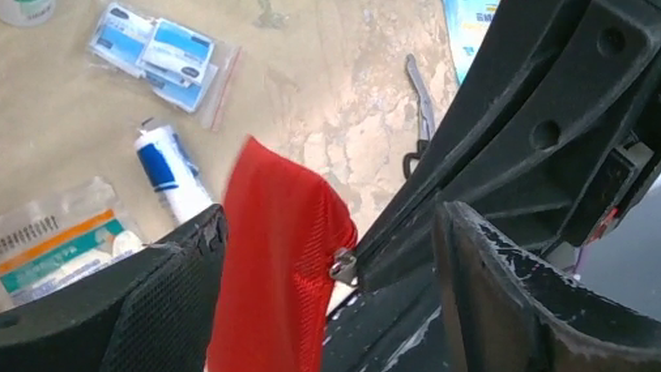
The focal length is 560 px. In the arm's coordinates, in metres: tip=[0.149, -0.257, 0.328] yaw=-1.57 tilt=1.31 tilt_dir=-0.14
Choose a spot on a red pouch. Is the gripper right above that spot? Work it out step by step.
Red pouch: at (290, 225)
Spot straight below the gripper: (292, 241)
Offset right in the image ≈ -0.001 m
Offset up in the image ≈ 0.005 m
Image right, in the arm's axes = (cos(yaw), sin(yaw)) = (cos(-1.57), sin(-1.57)) = (0.001, -1.000)
Image up, in the arm's axes = (-sin(yaw), cos(yaw)) = (1.000, 0.001)
Move = offset right × image right + offset up × image up = -0.001 × (0.001, -1.000) + 0.005 × (1.000, 0.001) = (0.005, 0.001) m
New position = tip + move = (0.149, -0.257) + (0.005, 0.001) = (0.154, -0.256) m
Distance to move = √(0.005² + 0.001²) = 0.005 m
Lined up (within 0.02 m)? 0.005 < 0.02, so yes
